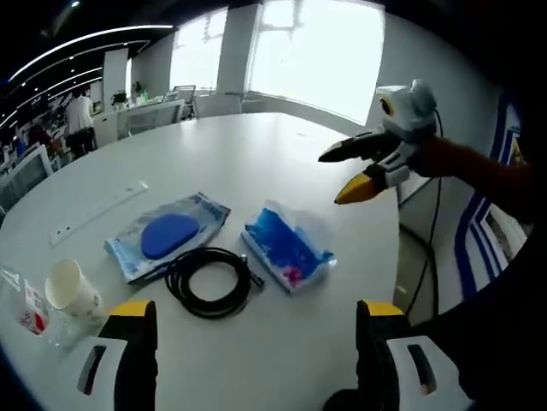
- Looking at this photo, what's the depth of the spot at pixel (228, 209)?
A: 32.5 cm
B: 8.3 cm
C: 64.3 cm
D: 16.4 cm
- A
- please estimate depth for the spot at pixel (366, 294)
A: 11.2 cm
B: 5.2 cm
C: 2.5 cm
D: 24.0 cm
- D
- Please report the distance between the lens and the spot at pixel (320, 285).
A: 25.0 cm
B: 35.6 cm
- A
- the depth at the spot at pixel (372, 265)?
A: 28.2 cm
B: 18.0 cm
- A
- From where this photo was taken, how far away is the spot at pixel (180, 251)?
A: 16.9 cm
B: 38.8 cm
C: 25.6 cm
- C
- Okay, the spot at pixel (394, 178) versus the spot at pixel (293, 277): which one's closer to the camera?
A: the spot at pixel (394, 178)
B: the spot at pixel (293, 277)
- A
